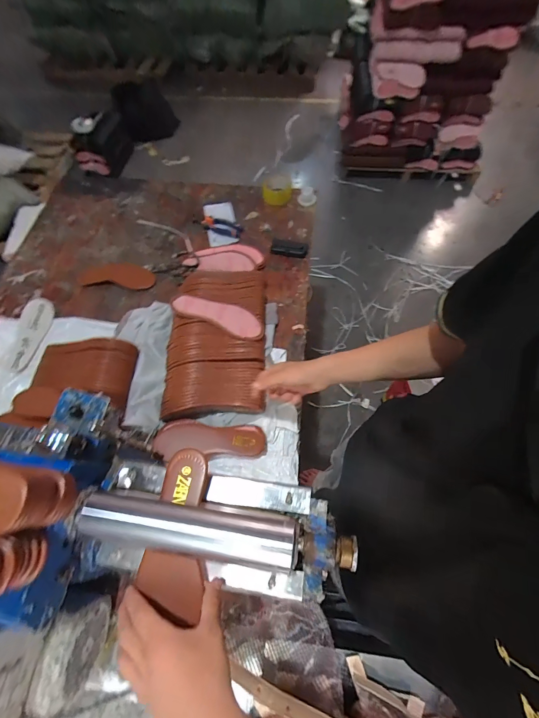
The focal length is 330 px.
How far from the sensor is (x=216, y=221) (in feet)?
3.45

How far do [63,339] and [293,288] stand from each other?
0.64m

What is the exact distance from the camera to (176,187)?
3.910 feet

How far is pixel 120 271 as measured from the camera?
0.93m

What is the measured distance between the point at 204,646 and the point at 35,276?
109.2 cm

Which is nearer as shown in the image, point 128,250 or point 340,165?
point 128,250

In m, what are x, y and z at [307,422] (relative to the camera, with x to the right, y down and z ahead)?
(0.175, 0.295, 1.508)

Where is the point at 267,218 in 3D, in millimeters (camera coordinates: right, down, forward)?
(-6, -457, 1057)

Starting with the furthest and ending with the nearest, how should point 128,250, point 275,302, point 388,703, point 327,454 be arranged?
point 327,454 → point 128,250 → point 275,302 → point 388,703

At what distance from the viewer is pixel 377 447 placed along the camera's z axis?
0.43 metres

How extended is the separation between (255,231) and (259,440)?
67.7 cm

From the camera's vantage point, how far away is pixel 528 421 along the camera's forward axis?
0.614 ft

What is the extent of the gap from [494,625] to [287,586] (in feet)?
0.84

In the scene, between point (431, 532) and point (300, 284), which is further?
point (300, 284)

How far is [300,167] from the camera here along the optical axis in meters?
2.58

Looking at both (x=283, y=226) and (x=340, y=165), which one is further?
(x=340, y=165)

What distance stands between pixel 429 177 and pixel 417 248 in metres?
0.70

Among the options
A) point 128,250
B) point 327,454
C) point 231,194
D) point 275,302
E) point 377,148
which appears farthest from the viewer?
point 377,148

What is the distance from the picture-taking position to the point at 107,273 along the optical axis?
92.4 centimetres

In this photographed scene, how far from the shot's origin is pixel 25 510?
321mm

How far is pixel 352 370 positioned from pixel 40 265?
41.04 inches

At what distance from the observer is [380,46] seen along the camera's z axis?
188.2cm

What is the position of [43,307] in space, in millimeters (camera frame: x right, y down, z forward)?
(-623, -142, 901)
